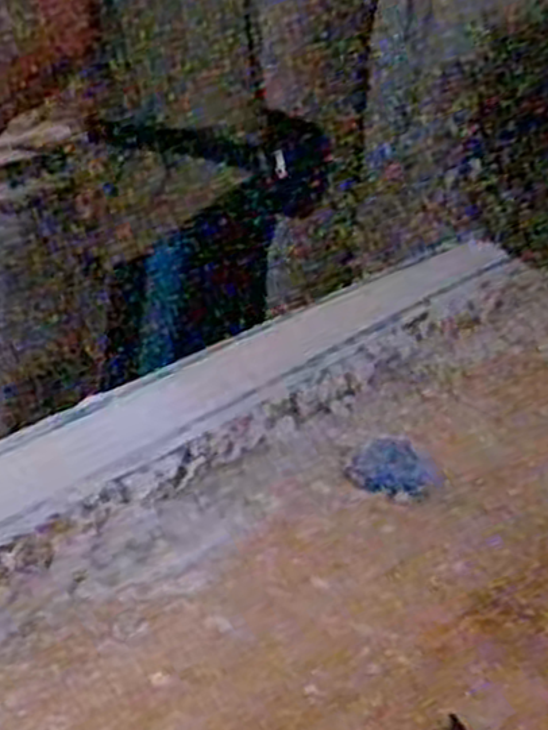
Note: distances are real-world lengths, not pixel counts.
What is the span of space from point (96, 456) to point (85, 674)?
20.7 centimetres

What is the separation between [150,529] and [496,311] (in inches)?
21.15

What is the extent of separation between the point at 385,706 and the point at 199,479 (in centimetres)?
29.5

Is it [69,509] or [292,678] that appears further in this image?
[69,509]

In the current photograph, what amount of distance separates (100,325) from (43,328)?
94mm

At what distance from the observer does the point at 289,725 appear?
655 mm

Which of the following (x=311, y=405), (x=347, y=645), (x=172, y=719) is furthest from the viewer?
(x=311, y=405)

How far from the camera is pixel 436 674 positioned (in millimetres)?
717

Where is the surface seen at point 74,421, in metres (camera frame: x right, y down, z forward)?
(-0.167, 0.048, 0.896)

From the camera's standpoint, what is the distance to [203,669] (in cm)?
69.7

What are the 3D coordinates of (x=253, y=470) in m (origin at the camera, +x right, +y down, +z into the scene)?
(-0.019, 0.094, 0.947)

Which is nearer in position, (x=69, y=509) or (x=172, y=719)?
(x=172, y=719)

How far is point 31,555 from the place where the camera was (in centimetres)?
75.2

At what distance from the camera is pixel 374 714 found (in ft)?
2.148

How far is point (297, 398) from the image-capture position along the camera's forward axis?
105.7 centimetres

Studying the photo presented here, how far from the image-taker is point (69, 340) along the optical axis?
177.7 centimetres

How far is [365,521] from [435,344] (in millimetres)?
359

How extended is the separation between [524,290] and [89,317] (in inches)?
33.42

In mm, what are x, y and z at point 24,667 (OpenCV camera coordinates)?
(-166, 200, 689)

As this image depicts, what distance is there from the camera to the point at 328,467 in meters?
0.987

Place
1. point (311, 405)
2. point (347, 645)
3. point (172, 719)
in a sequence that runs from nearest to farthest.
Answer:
point (172, 719)
point (347, 645)
point (311, 405)

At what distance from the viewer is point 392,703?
697 millimetres
